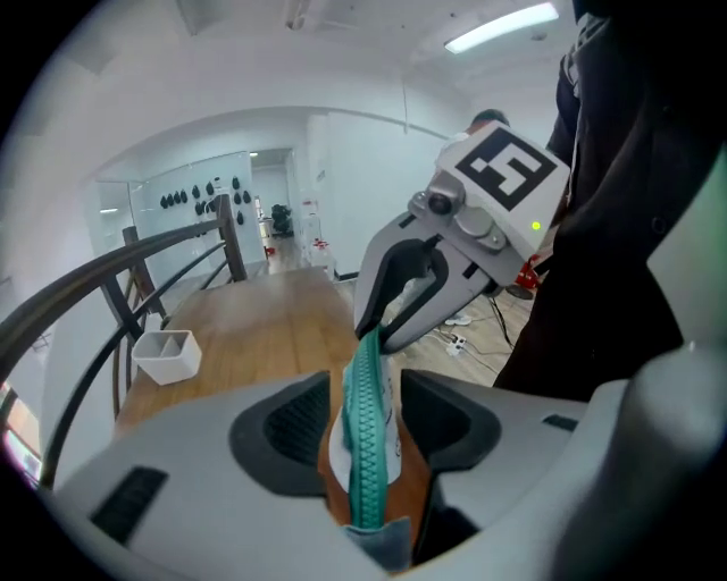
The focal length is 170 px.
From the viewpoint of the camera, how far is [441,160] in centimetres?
11.6

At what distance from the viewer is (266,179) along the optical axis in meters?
3.495

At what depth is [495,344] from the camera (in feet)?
4.181

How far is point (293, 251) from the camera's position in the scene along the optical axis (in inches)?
149.32

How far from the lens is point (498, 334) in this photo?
137.9 cm

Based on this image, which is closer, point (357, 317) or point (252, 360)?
point (357, 317)

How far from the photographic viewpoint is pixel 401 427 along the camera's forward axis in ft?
0.690

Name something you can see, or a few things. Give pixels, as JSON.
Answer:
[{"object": "teal zipper", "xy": [366, 438]}]

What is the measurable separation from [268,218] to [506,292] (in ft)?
17.435

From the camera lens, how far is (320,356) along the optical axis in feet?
1.039

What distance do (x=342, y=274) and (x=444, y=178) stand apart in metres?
2.214

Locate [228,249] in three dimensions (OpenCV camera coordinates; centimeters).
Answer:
(-136.8, -38.9, 143.7)

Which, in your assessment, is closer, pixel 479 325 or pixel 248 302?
pixel 248 302

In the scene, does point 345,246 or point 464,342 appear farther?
point 345,246

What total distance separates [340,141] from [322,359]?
216.1cm

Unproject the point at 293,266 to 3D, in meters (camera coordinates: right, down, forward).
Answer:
(-1.296, -0.393, 2.979)

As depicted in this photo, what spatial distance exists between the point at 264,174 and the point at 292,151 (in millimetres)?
1354

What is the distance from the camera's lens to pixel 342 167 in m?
1.687
